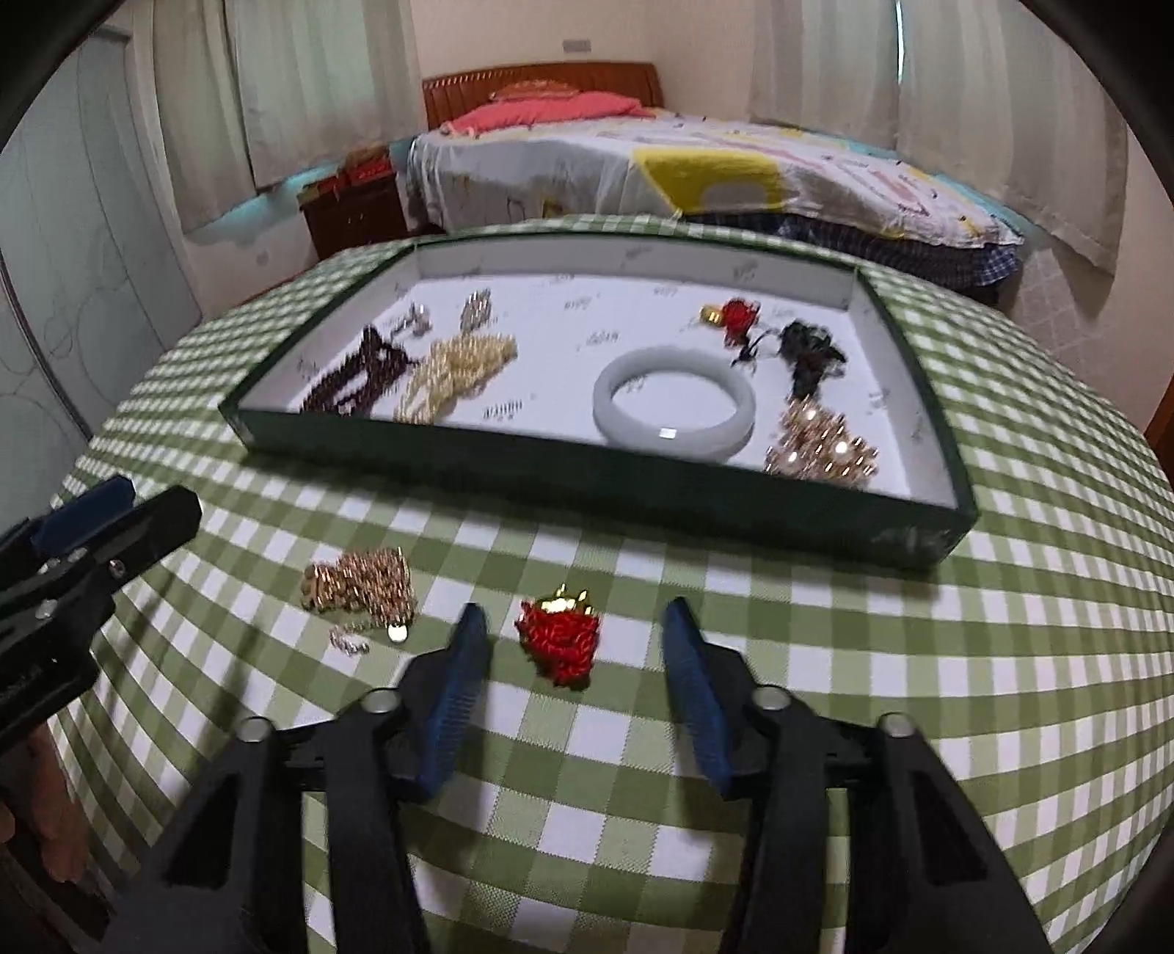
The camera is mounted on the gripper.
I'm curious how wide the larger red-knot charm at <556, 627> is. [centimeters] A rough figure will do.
roughly 2 centimeters
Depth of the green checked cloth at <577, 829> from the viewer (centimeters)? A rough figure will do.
Maybe 9 centimeters.
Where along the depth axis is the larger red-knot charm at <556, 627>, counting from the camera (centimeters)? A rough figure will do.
It's about 12 centimeters away.
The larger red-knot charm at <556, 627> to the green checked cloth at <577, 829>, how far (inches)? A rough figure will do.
My estimate is 2 inches.
